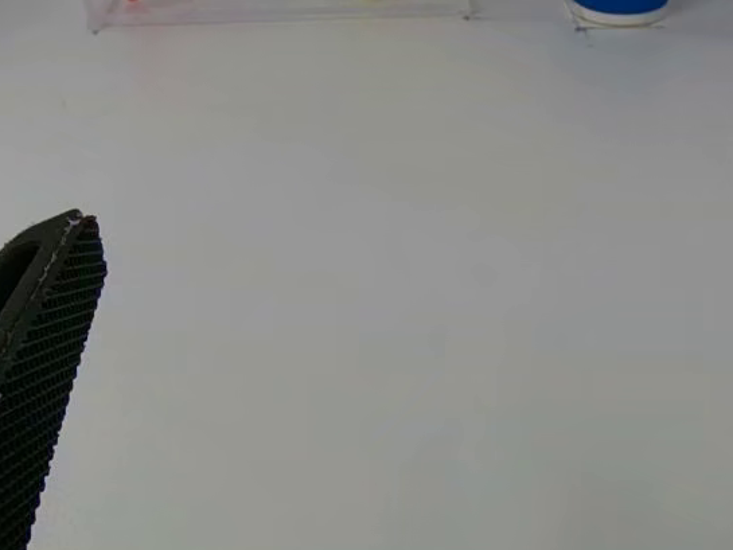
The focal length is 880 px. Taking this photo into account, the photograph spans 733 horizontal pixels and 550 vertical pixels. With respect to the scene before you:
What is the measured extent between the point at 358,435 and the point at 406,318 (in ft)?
0.191

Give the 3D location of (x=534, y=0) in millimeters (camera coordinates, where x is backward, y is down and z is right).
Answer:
(-557, -175, 107)

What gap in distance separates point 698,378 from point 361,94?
243 mm

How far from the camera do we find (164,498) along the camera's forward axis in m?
0.264

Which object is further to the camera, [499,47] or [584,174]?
[499,47]

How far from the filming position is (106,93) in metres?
0.475

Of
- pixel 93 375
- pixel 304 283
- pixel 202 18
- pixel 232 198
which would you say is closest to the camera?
pixel 93 375

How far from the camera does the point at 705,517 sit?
0.252 meters

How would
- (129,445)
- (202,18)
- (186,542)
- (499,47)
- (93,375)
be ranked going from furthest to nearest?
1. (202,18)
2. (499,47)
3. (93,375)
4. (129,445)
5. (186,542)

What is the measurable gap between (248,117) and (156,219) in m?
0.093

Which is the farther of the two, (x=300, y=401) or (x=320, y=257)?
(x=320, y=257)

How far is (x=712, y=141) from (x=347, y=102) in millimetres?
181

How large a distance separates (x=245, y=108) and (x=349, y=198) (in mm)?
101

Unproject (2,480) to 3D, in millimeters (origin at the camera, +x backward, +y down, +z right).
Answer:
(-90, 21, -38)

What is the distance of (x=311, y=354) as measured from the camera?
12.28 inches

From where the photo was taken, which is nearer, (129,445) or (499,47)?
(129,445)

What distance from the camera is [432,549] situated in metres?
0.247

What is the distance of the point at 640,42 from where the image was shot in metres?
0.506

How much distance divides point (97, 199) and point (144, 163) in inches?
1.35

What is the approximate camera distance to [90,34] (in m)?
0.538

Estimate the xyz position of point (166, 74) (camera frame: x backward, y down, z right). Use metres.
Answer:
(-0.491, -0.112, -0.112)

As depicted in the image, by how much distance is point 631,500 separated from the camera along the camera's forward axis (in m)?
0.257

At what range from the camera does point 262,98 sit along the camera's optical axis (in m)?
0.463
